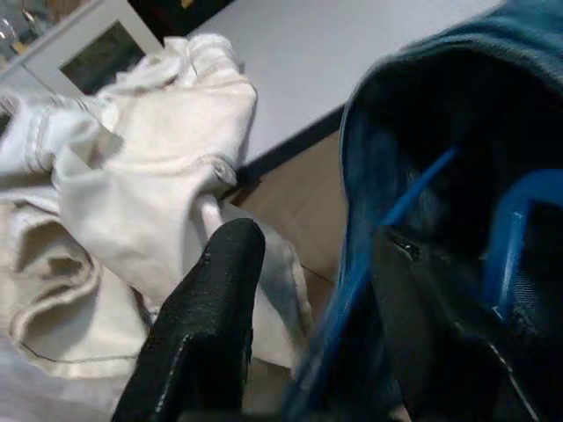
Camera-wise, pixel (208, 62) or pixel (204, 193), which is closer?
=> pixel (204, 193)
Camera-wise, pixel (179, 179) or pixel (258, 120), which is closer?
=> pixel (179, 179)
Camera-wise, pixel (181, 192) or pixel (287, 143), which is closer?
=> pixel (181, 192)
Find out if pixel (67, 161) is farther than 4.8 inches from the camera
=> yes
